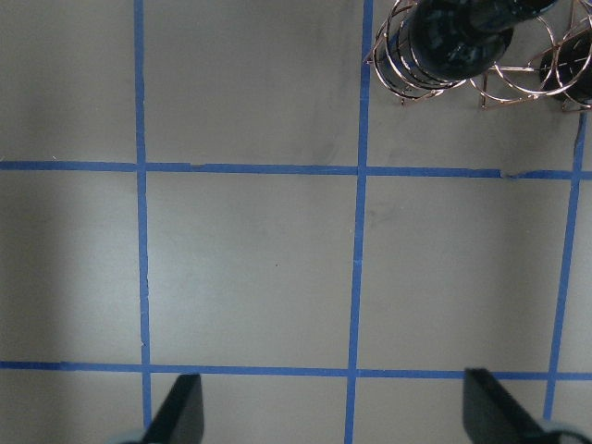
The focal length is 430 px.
Determine the lateral and vertical displacement of the end effector required to align it with the wine bottle at (449, 41) in the gripper's frame. Give it in centimetres.
8.9 right, then 16.8 up
How far forward must the end effector still travel before its fingertips draw level with the wine bottle at (449, 41), in centimetres? Leave out the unit.
14.2
